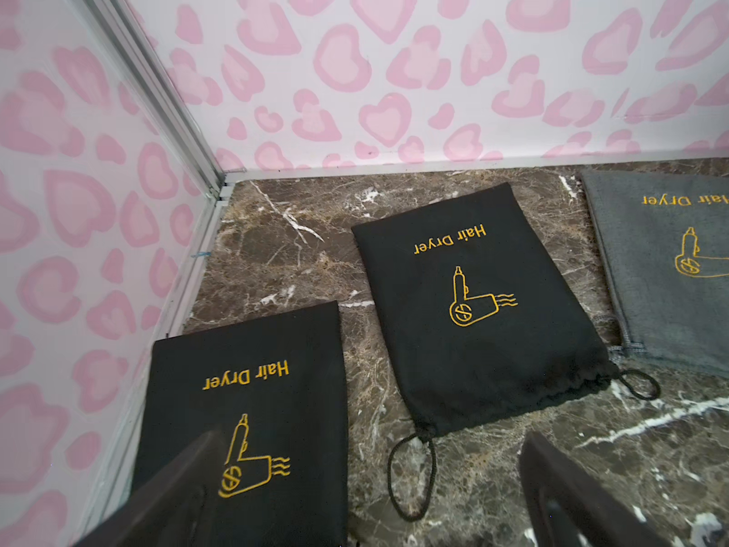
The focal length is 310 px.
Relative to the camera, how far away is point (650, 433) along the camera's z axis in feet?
0.870

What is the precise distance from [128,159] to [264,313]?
24.5 centimetres

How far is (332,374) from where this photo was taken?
31.2cm

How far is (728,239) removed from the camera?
1.075 feet

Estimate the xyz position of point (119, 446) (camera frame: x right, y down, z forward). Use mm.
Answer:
(-262, 173, 331)

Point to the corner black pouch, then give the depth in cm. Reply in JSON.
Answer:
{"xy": [248, 402], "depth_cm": 31.3}

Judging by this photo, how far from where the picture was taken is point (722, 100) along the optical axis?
1.266 ft

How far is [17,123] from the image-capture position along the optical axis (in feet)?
0.887

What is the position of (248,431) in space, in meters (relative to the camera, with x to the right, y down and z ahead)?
(-0.113, 0.144, 0.300)

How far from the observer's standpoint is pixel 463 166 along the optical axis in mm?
447

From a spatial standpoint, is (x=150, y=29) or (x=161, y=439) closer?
(x=161, y=439)

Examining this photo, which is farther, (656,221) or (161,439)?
(656,221)

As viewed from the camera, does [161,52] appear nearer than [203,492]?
No

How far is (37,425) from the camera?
0.285 meters

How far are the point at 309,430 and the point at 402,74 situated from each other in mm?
396

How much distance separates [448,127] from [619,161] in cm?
24.2

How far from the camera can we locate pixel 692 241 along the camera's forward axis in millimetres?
341

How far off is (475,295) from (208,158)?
17.30 inches
